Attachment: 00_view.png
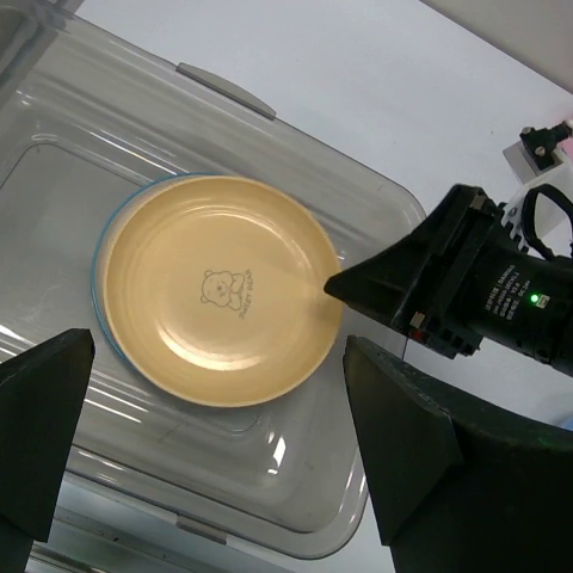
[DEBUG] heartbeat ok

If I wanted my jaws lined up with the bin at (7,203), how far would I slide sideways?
Maybe 19.0 centimetres left.
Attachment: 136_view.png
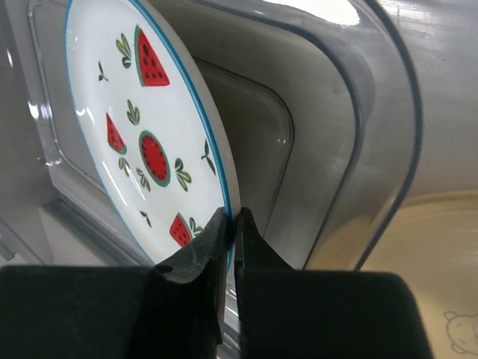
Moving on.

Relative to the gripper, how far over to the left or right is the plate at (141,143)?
Something like 7.1 centimetres left.
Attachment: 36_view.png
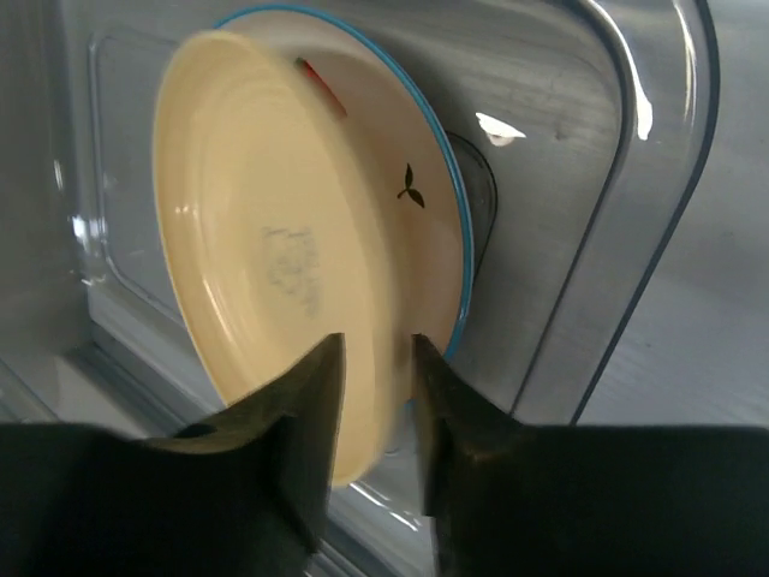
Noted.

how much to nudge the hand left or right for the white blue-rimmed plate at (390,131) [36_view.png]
Looks like 0.4 centimetres right.
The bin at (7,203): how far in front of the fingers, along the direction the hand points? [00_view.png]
22.8 centimetres ahead.
